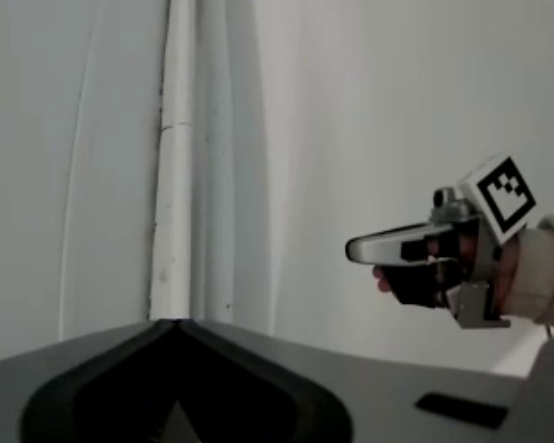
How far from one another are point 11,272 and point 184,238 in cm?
34.9

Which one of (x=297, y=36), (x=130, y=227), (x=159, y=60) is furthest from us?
(x=297, y=36)

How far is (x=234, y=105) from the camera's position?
1.069 meters

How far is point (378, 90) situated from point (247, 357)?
111.3cm

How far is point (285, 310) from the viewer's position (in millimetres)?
991

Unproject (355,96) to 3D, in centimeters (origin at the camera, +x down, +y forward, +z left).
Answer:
(-45.1, 99.7, -31.1)

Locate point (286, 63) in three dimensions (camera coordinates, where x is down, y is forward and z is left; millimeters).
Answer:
(-640, 1051, -74)

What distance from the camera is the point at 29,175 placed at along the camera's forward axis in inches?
11.85

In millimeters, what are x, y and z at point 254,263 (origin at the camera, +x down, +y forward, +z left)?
(156, 1014, 78)

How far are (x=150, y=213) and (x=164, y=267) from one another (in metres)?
0.135

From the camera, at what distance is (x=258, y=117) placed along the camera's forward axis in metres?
1.053

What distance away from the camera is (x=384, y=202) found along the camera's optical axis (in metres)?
0.962

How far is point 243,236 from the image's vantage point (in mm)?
1025

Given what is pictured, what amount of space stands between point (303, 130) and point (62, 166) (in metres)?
0.848

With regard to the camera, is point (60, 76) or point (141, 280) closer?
point (60, 76)

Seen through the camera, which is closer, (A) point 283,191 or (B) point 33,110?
(B) point 33,110

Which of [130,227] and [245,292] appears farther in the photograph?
[245,292]

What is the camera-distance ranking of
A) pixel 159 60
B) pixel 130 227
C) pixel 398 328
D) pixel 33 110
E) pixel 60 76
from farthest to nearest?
1. pixel 398 328
2. pixel 159 60
3. pixel 130 227
4. pixel 60 76
5. pixel 33 110

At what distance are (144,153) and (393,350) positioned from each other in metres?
0.987

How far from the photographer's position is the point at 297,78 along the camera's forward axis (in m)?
1.039

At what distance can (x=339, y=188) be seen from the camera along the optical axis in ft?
3.242

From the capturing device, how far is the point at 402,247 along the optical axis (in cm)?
27.2

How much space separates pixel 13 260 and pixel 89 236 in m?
0.152
